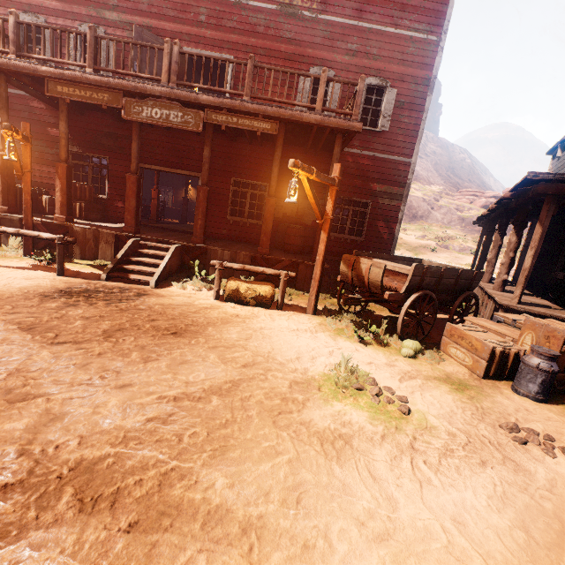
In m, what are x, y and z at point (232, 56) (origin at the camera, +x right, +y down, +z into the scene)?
(-1.72, -7.83, 9.77)

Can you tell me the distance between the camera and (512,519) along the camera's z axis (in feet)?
7.30

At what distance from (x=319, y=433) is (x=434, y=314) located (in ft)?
14.0

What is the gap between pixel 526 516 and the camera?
7.48 feet

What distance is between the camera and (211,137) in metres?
7.93

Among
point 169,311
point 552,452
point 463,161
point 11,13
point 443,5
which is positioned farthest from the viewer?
point 463,161

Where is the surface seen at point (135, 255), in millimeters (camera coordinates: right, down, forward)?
(-4140, -758, 7957)

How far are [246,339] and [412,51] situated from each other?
1160 centimetres

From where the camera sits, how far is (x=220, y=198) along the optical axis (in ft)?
35.5

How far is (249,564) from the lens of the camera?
1.65 m

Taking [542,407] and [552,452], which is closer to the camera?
[552,452]

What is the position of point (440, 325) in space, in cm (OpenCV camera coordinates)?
(424, 115, 760)

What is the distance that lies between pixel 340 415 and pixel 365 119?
14.8m

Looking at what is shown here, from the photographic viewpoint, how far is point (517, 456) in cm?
296

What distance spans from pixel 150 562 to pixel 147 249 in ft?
25.0

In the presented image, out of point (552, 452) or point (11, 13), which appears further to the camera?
point (11, 13)

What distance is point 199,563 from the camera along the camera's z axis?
64.2 inches

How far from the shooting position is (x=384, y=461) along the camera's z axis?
2588 mm

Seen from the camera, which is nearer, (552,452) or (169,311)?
(552,452)

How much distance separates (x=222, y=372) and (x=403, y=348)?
10.9 feet

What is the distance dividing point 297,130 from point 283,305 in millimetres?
5546

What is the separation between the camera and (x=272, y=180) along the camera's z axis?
8141mm

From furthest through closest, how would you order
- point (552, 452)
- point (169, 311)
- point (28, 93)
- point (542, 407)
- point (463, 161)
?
1. point (463, 161)
2. point (28, 93)
3. point (169, 311)
4. point (542, 407)
5. point (552, 452)
